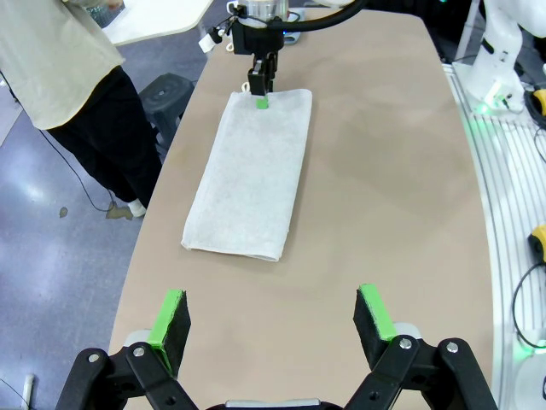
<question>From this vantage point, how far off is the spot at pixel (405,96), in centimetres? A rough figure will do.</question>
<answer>59 cm</answer>
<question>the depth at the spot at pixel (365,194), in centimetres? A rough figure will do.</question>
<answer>49 cm</answer>
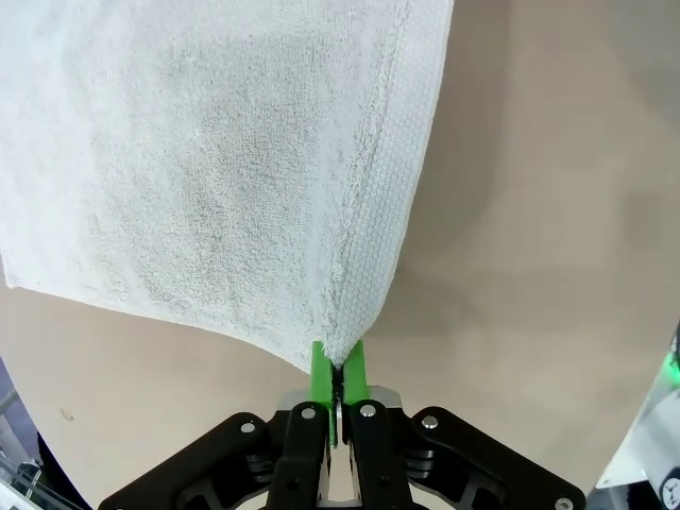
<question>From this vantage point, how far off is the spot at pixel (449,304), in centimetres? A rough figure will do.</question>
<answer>19 cm</answer>
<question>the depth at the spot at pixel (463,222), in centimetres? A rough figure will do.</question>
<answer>17 cm</answer>
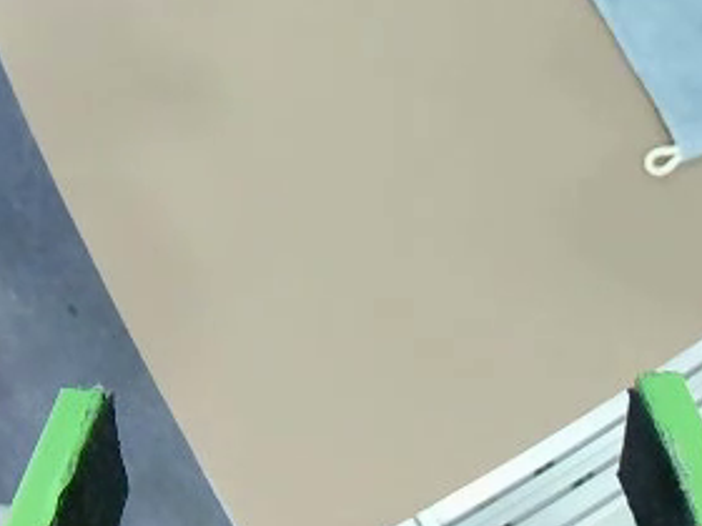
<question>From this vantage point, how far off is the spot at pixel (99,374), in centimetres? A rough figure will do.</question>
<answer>157 cm</answer>
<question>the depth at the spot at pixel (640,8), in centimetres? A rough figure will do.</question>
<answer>72 cm</answer>
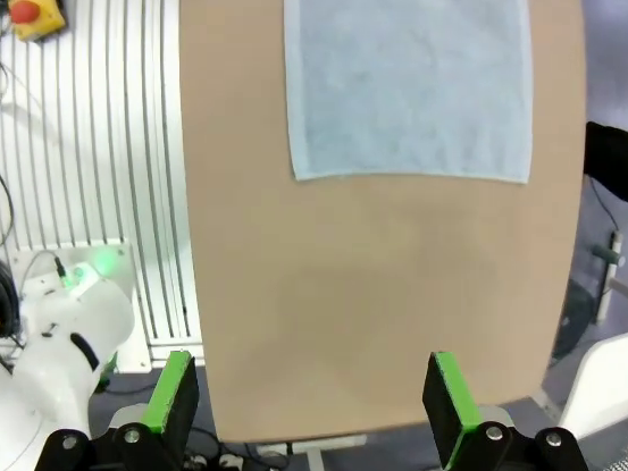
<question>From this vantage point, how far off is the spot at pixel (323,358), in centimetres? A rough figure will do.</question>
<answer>58 cm</answer>
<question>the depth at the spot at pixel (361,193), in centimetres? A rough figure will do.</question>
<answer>52 cm</answer>
